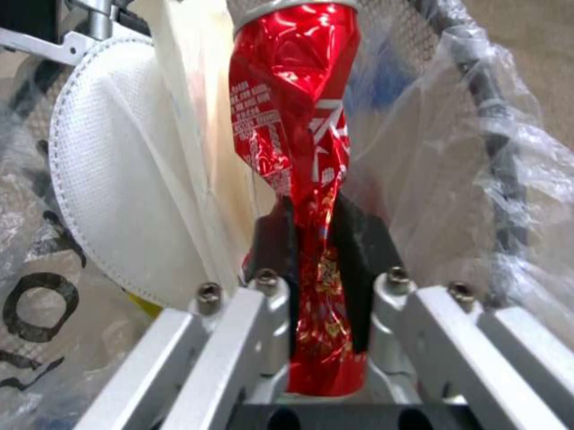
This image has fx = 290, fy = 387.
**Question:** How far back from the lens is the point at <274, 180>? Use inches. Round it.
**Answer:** 5 in, roughly.

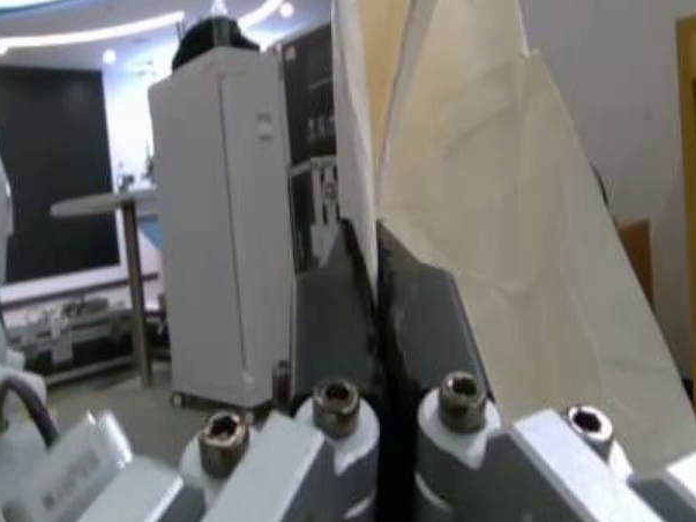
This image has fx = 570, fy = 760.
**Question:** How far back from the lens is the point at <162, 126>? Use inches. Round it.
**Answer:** 90 in, roughly.

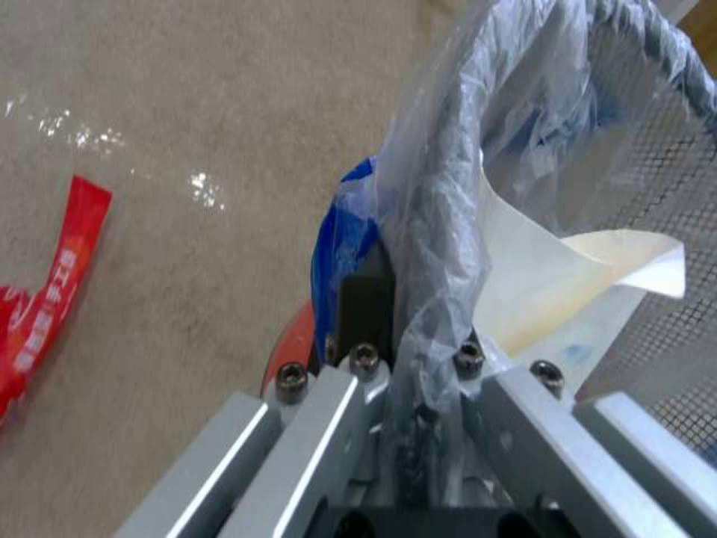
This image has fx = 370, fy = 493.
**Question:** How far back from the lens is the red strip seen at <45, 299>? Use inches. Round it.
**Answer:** 14 in, roughly.

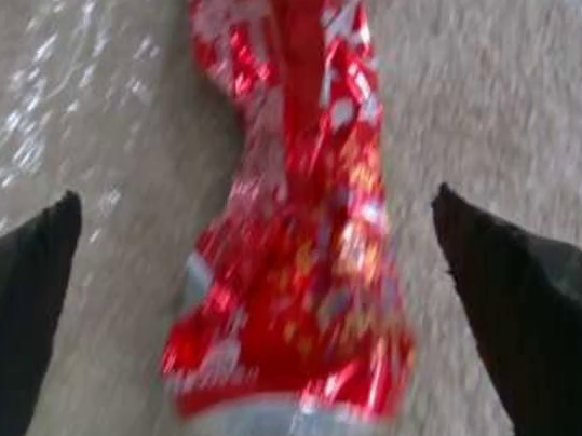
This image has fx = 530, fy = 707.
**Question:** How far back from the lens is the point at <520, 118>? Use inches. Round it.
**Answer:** 7 in, roughly.

